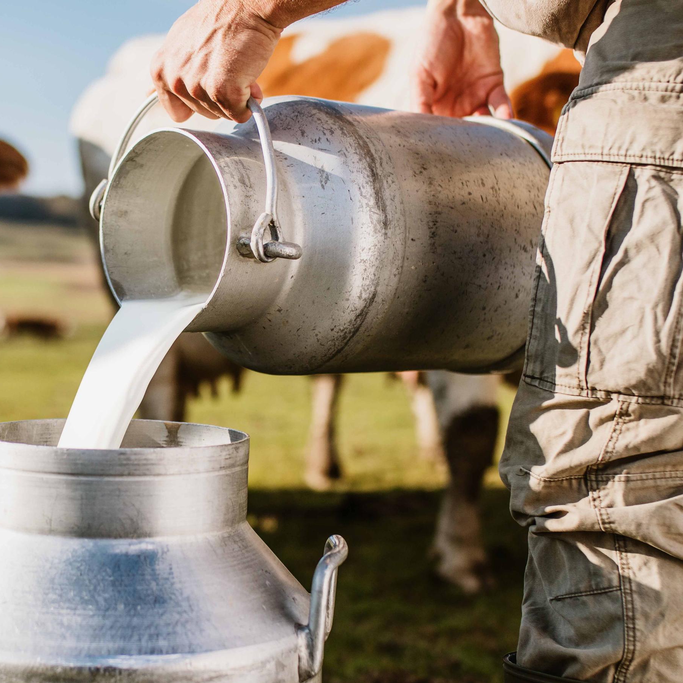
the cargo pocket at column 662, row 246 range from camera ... 42.5 inches
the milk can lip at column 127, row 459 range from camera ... 44.9 inches
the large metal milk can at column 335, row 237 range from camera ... 50.1 inches
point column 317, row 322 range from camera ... 51.3 inches
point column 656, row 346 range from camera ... 42.5 inches
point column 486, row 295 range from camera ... 54.2 inches
